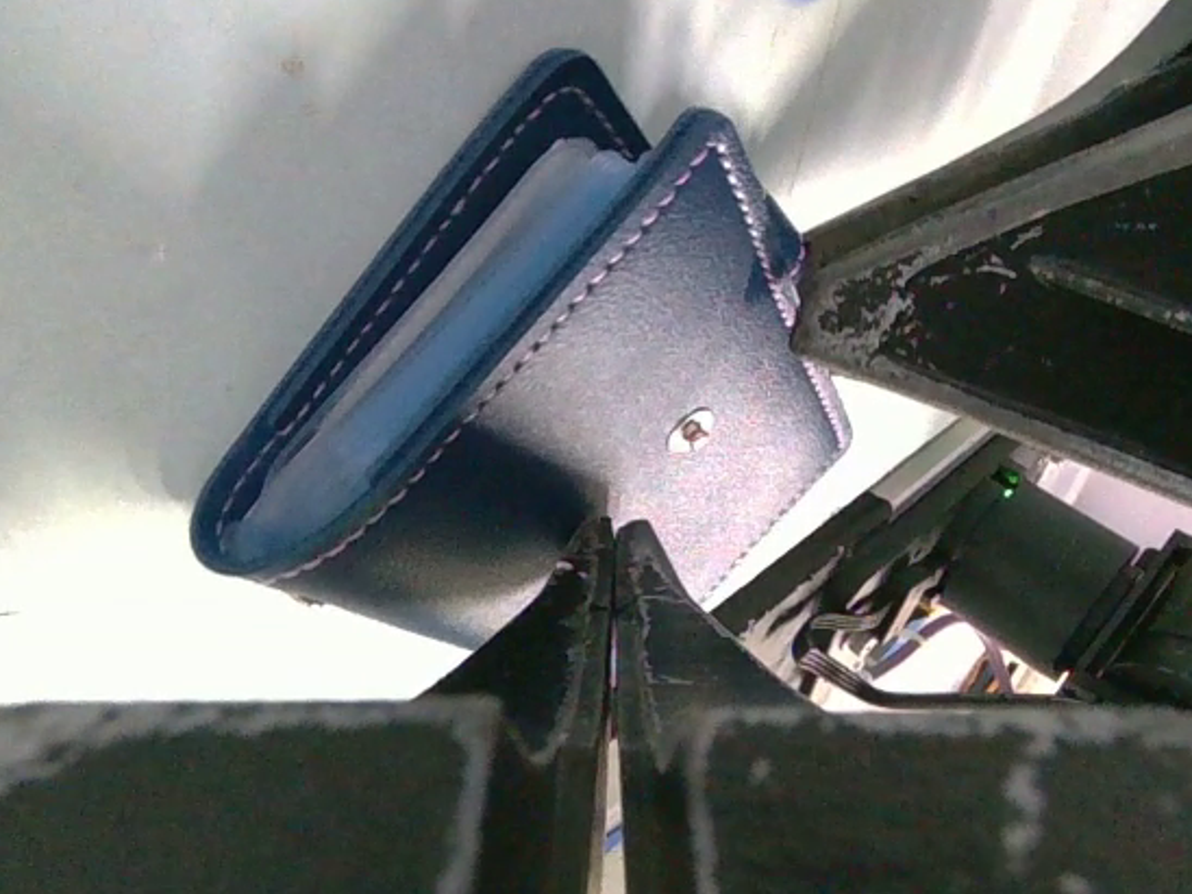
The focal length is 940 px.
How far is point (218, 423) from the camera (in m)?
0.10
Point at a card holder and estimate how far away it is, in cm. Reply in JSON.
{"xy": [627, 407], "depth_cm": 12.9}
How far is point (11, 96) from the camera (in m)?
0.07
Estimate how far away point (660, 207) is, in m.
0.11
